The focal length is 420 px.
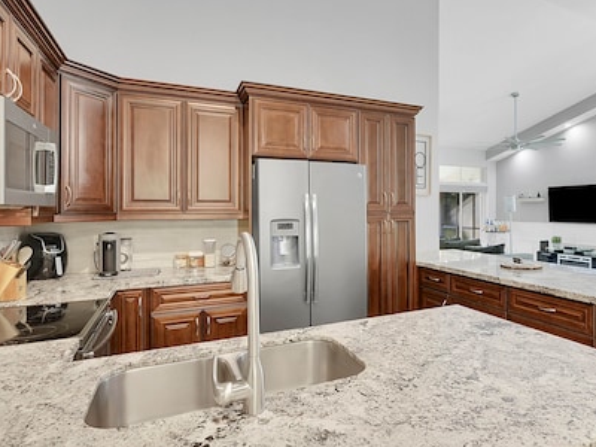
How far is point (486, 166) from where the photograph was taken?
969 centimetres

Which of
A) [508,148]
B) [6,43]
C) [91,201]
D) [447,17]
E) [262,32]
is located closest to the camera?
[6,43]

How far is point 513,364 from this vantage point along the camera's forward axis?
1.18 meters

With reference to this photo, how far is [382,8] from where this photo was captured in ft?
12.6

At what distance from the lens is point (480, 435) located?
2.69ft

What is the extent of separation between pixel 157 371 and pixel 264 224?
5.38 ft

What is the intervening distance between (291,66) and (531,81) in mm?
4955

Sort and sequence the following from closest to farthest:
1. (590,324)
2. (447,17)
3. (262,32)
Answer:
(590,324) → (262,32) → (447,17)

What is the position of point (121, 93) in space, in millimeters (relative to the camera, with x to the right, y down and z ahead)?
(-1170, -890, 3019)

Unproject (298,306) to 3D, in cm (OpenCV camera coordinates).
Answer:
(3, 57, 299)

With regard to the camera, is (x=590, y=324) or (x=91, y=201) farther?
(x=91, y=201)

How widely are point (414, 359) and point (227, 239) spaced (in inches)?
95.7

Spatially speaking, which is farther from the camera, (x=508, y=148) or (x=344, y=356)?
(x=508, y=148)

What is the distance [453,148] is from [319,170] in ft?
24.3

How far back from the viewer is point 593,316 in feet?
7.07

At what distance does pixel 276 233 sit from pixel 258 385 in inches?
77.7

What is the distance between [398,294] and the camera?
11.3ft

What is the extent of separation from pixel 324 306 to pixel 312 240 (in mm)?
488

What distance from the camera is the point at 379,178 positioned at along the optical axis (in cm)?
333

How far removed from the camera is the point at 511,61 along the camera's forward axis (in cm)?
575

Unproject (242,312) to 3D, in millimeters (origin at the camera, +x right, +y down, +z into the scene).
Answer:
(-351, 588, 2921)

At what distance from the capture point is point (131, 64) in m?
3.22

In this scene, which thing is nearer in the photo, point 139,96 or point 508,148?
point 139,96
